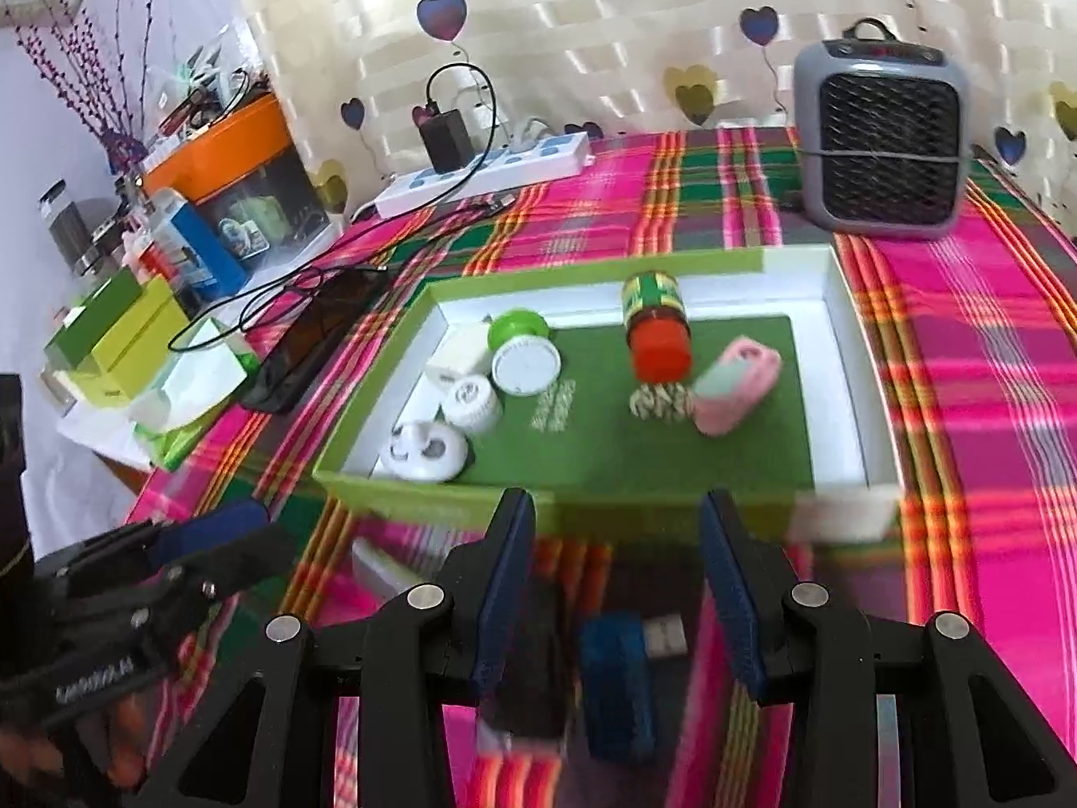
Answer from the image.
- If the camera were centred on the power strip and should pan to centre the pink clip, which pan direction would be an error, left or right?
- Left.
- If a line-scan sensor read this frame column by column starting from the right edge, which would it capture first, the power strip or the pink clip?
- The pink clip.
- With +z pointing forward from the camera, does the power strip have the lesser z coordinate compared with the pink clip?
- No.
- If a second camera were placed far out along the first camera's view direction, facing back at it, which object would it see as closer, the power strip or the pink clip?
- The power strip.
